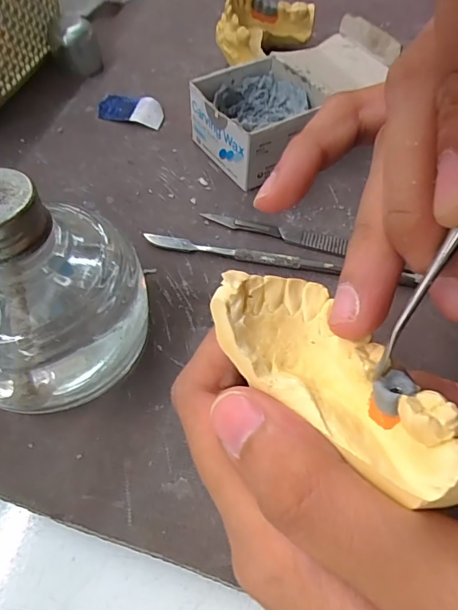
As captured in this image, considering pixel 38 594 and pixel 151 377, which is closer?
pixel 38 594

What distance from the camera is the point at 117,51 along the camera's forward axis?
30.3 cm

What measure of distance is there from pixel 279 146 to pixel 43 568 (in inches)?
7.94

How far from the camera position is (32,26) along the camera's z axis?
26.1 cm

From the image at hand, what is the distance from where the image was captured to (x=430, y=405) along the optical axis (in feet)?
0.270

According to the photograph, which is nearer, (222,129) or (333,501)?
(333,501)

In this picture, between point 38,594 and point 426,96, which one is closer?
point 426,96

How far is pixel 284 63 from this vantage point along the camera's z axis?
0.238 m

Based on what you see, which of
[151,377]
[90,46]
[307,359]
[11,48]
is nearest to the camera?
[307,359]

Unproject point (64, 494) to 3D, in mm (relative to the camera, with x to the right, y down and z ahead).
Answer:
(-54, 63, 143)

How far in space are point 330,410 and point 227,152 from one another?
0.548 ft

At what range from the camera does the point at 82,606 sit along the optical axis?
131mm

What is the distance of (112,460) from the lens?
15.2cm

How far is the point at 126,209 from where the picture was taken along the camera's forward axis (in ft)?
0.728

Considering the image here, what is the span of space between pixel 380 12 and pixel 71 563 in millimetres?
421

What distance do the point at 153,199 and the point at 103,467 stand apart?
0.135 meters

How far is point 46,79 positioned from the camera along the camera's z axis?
0.280 meters

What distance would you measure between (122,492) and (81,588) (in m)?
0.029

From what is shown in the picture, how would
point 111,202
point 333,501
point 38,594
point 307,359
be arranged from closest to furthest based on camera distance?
point 333,501 < point 307,359 < point 38,594 < point 111,202

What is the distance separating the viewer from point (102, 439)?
0.157 meters

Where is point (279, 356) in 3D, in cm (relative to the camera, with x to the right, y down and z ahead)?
(1.2, 1.2, 10.5)

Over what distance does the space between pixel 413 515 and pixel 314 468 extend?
0.061 feet

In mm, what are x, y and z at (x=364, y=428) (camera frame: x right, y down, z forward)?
(29, 26, 92)
